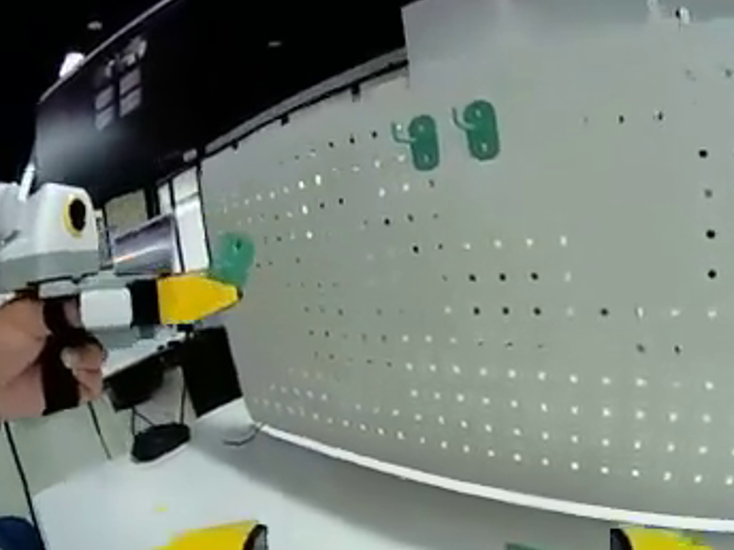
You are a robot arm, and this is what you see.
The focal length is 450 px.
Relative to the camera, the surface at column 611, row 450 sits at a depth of 29.0 cm.
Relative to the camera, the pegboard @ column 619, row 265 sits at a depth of 26.9 cm.
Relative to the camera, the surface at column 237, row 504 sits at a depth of 43.2 cm.
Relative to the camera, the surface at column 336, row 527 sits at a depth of 36.9 cm.
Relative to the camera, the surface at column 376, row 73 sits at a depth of 373.3 cm.
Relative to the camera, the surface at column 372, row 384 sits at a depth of 44.5 cm.
